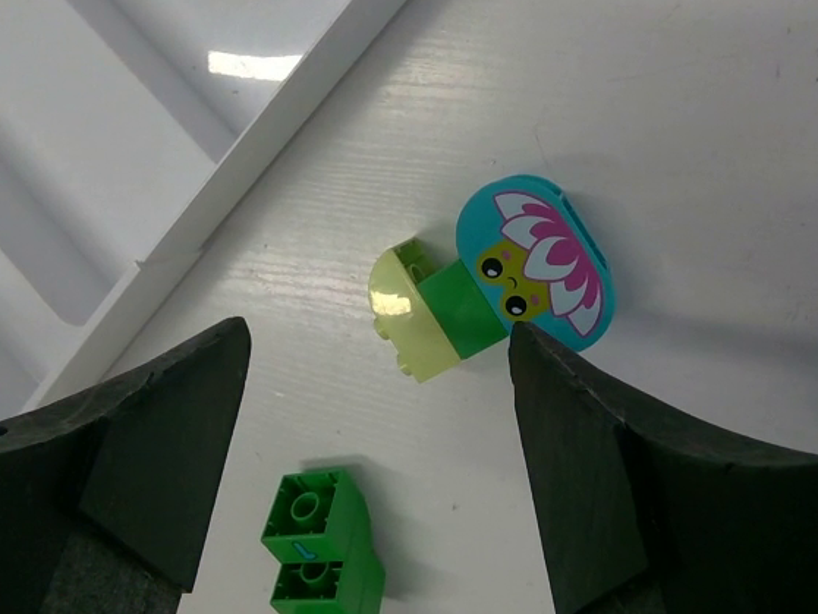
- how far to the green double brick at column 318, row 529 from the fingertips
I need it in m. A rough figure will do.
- 0.13 m.
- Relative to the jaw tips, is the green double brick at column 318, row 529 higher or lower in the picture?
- Lower.
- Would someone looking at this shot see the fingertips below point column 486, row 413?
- No.
